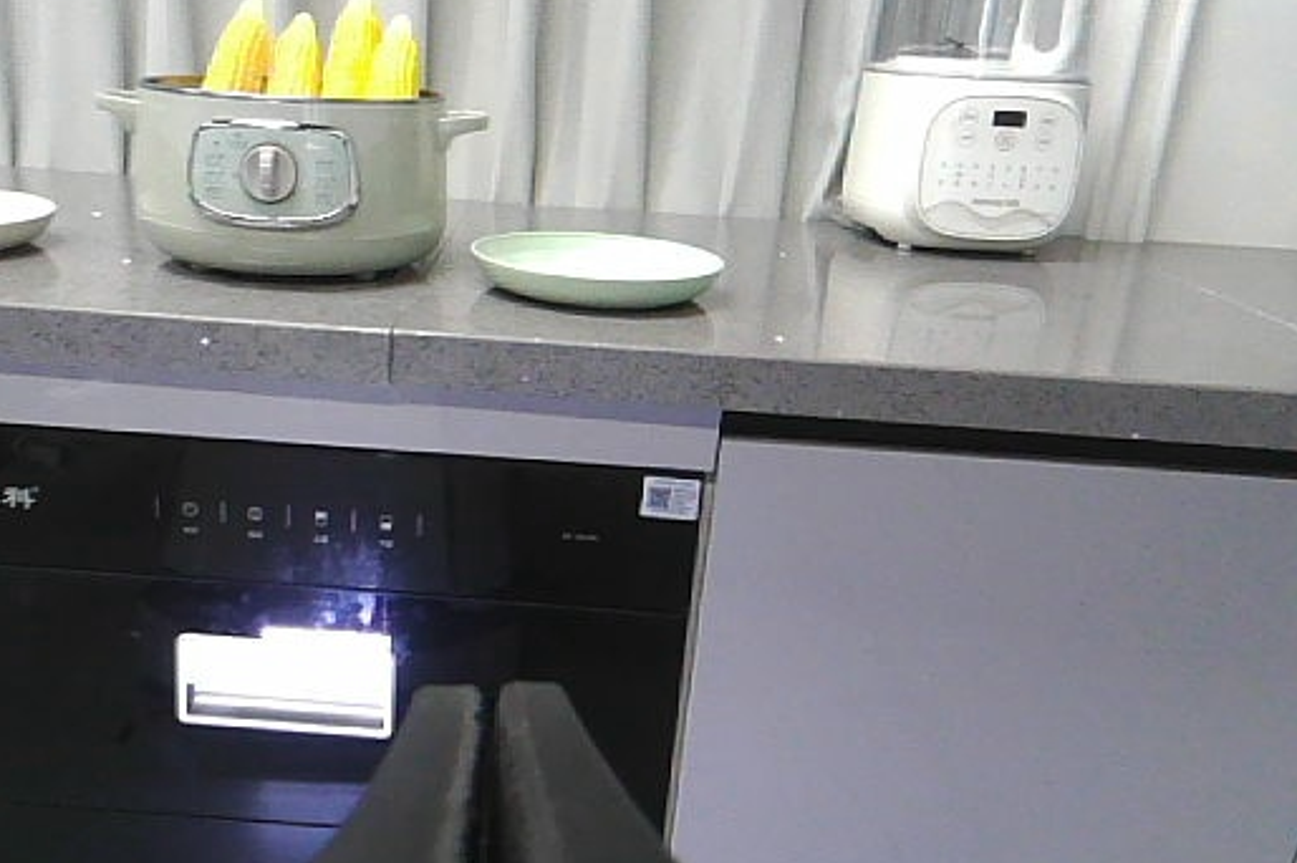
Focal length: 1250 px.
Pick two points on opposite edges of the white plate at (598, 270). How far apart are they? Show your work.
True span ~ 17.2 cm
Edges: (481, 261), (713, 279)
Span in pixels = sqrt((713 - 481)**2 + (279 - 261)**2) = 233 px
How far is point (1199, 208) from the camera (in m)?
1.382
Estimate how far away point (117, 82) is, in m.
1.434
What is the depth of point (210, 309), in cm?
86.1
